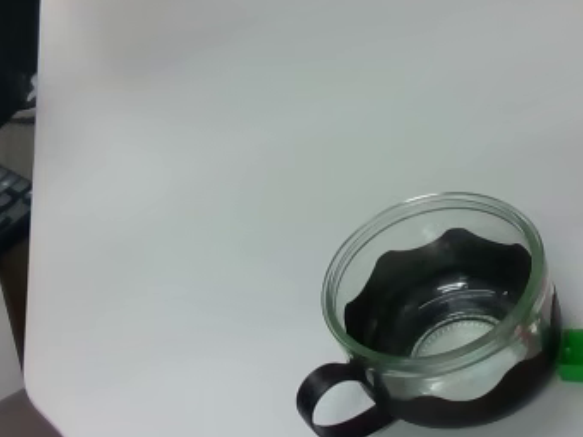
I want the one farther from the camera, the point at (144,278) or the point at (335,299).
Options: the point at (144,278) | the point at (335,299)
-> the point at (144,278)
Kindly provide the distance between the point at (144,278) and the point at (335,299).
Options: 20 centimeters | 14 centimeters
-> 14 centimeters
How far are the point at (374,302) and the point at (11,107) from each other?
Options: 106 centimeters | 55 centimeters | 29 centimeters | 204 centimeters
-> 55 centimeters
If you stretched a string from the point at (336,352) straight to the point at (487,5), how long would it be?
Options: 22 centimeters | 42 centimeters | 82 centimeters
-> 22 centimeters
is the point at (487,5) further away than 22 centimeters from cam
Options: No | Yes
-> Yes
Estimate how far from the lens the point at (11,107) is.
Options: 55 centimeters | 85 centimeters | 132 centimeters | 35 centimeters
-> 85 centimeters
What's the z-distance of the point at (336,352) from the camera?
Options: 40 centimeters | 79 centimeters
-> 40 centimeters
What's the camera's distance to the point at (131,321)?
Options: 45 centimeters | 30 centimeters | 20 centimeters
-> 45 centimeters
